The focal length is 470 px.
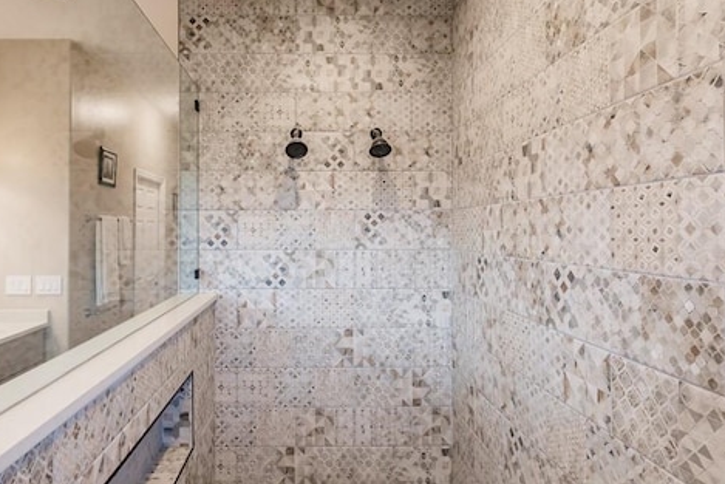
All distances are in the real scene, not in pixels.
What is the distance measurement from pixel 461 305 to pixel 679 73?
154cm

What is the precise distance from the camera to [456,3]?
2461 mm

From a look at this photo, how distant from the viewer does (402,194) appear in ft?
8.28

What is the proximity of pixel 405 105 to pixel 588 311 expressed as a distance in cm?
156

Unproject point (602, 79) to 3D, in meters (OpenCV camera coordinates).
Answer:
(0.60, -0.41, 1.26)

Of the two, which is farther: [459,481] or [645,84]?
[459,481]

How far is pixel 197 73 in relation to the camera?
8.01ft

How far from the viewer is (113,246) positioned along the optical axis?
5.28 ft

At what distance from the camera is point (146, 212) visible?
6.36 ft

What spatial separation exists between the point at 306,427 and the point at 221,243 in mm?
1076

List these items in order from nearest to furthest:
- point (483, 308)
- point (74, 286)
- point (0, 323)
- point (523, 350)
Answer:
point (0, 323) < point (74, 286) < point (523, 350) < point (483, 308)

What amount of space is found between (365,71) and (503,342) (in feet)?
5.03

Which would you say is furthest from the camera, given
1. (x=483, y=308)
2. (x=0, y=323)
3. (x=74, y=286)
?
(x=483, y=308)

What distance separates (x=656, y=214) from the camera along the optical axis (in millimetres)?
1064

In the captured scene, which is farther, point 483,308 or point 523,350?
point 483,308

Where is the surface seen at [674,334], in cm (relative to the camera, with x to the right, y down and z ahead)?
(64, 19, 102)

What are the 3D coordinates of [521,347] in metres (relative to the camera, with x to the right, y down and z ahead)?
(0.55, 0.37, 1.71)

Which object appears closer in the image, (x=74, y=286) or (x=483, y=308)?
(x=74, y=286)

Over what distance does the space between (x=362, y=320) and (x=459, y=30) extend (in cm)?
156

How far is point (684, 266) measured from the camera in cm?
99

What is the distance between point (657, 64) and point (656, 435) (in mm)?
793

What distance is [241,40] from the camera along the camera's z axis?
2.45 metres

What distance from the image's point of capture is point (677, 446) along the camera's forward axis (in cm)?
100
